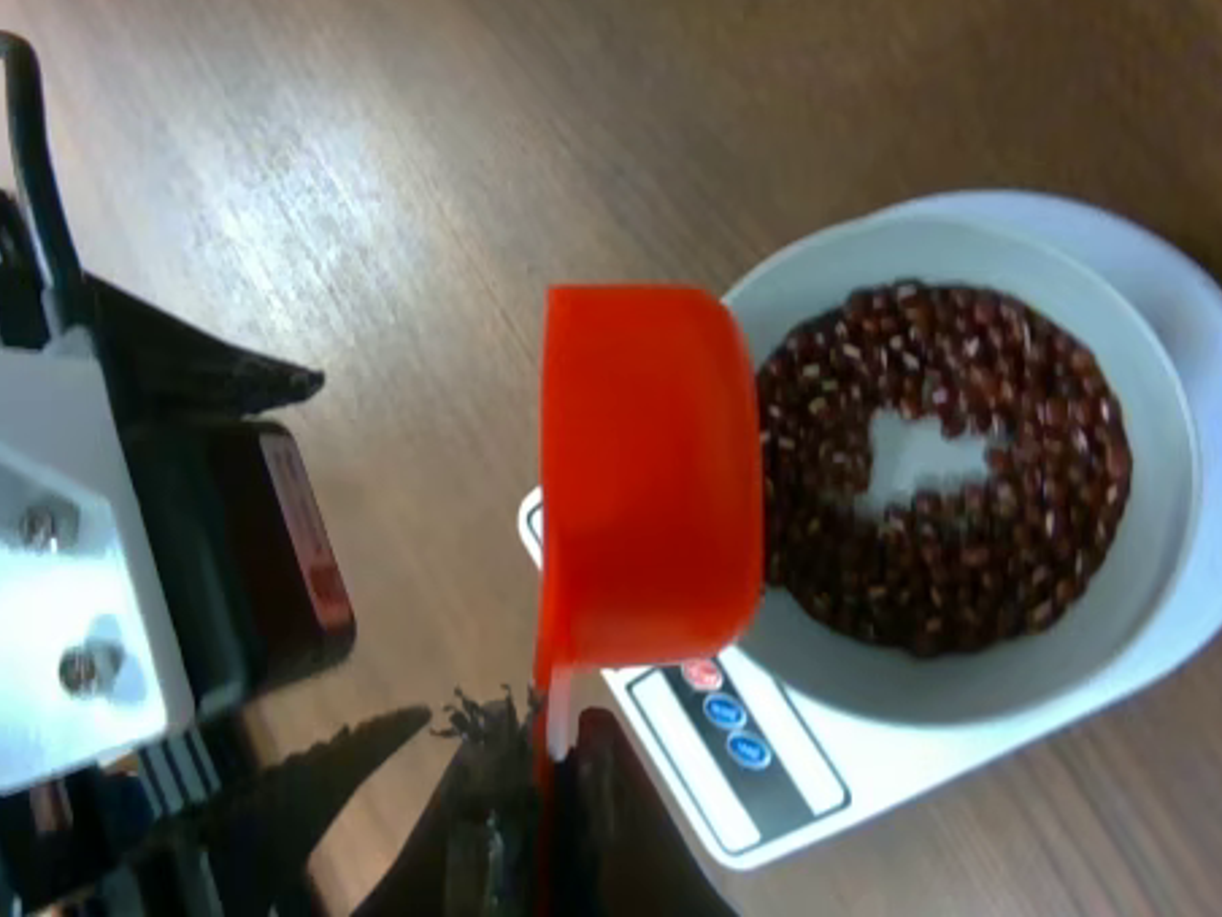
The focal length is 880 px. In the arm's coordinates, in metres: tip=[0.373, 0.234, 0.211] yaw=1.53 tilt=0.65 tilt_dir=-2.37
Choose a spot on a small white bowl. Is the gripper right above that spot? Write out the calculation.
Small white bowl: at (1158, 528)
Where the gripper would land: (864, 556)
Gap right in the picture ~ 0.066 m
Gap up in the picture ~ 0.014 m
Picture right, in the arm's axes = (cos(yaw), sin(yaw)) = (cos(1.53), sin(1.53)) = (0.041, 0.999)
Picture up, in the arm's axes = (-sin(yaw), cos(yaw)) = (-0.999, 0.041)
Move = gap right * picture right + gap up * picture up = 0.066 * (0.041, 0.999) + 0.014 * (-0.999, 0.041) = (-0.011, 0.067) m
Target = tip + move = (0.373, 0.234) + (-0.011, 0.067) = (0.362, 0.301) m
Distance to move = sqrt((-0.011)**2 + 0.067**2) = 0.068 m
Lined up (within 0.02 m)? 0.068 >= 0.02, so no
